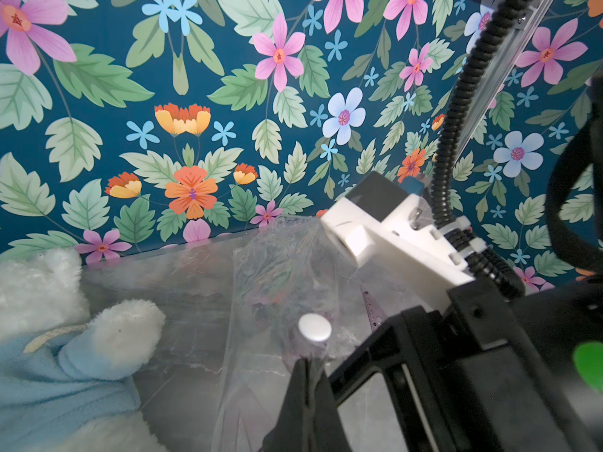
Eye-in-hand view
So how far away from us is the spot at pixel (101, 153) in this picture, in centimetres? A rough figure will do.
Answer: 30cm.
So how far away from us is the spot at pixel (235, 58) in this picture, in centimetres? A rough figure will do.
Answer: 31cm.
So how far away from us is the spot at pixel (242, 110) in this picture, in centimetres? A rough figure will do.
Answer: 35cm.
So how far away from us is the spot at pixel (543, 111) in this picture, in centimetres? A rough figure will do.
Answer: 48cm.
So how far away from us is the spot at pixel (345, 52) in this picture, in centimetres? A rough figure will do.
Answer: 36cm.
